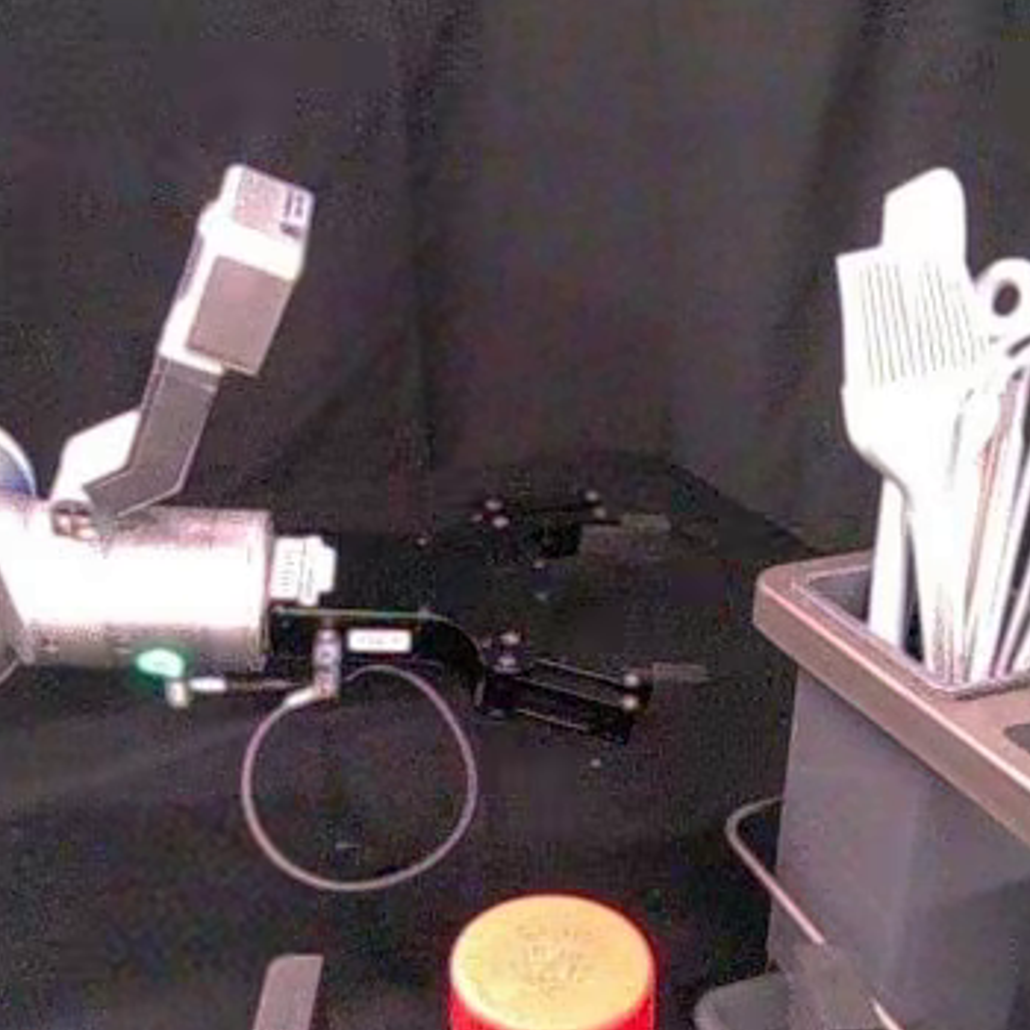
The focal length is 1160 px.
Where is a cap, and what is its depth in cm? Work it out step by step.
Position in the image: (551, 1022)
Opposite edges: (448, 1024), (654, 1024)
Span in pixels = 654 − 448 = 206 px
Real span ≈ 2.8 cm
Depth = focal length × real span ÷ span in pixels = 1160 × 2.8 ÷ 206 = 15.8 cm
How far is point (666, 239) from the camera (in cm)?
83.3
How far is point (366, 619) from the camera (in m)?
0.388
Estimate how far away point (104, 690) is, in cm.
56.5
